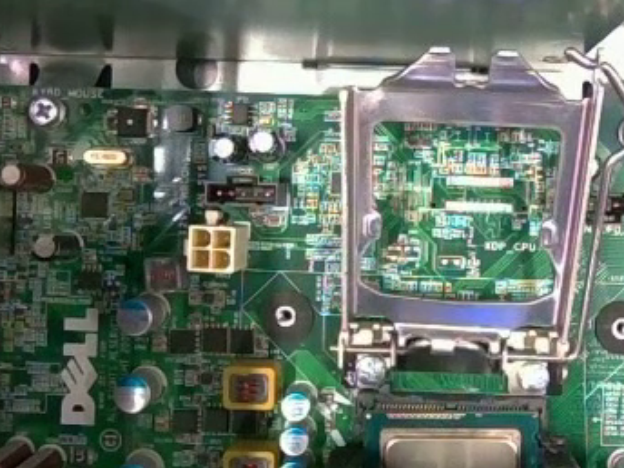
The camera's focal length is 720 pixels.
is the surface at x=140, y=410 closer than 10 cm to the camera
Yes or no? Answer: no
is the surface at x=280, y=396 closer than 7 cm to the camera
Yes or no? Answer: no
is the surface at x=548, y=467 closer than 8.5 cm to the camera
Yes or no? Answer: no
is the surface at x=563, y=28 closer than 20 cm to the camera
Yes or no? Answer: yes
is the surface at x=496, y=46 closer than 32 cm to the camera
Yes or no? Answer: yes
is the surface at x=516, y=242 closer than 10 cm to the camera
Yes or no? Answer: no
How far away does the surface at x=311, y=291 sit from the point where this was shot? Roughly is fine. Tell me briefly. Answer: The camera is 16 cm from the surface at x=311, y=291.
